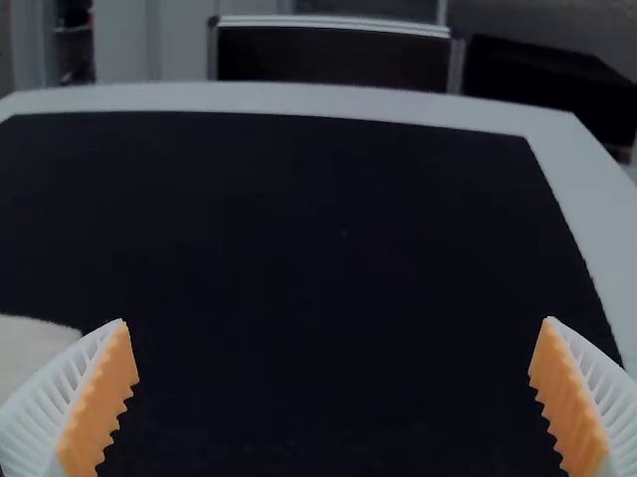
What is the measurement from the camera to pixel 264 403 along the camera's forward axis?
1.132 ft

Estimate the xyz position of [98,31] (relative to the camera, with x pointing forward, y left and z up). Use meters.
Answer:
(3.084, 1.511, 1.446)

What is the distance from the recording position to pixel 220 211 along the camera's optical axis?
57.2cm

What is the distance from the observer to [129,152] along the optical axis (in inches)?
28.30

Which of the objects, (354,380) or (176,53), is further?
(176,53)

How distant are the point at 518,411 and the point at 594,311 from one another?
0.516 ft

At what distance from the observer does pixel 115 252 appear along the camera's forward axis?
0.495m

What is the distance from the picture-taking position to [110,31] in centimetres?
318.1

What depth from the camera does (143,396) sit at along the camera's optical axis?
343 millimetres

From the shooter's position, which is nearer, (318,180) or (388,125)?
(318,180)

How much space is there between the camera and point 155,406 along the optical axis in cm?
33.5

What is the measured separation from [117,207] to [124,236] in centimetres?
6.9

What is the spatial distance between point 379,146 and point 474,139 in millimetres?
163

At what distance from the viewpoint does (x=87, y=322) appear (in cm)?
40.4

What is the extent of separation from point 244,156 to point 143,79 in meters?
3.367

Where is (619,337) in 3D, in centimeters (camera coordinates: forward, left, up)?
(41.0, -25.6, -7.7)

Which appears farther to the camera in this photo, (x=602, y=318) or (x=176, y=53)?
(x=176, y=53)
